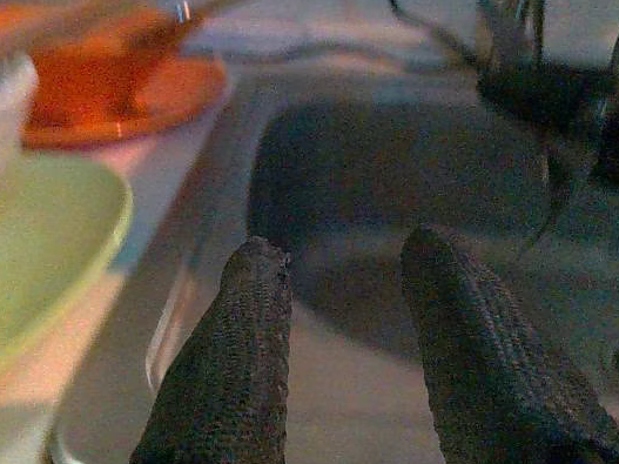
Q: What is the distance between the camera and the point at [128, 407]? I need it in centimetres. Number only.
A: 12.1
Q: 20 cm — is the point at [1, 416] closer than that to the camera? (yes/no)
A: yes
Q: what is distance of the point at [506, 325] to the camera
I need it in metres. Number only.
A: 0.068
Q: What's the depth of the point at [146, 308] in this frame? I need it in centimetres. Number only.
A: 15.4
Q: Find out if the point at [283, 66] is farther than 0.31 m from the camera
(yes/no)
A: yes
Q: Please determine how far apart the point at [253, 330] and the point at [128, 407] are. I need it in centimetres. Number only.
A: 7.1
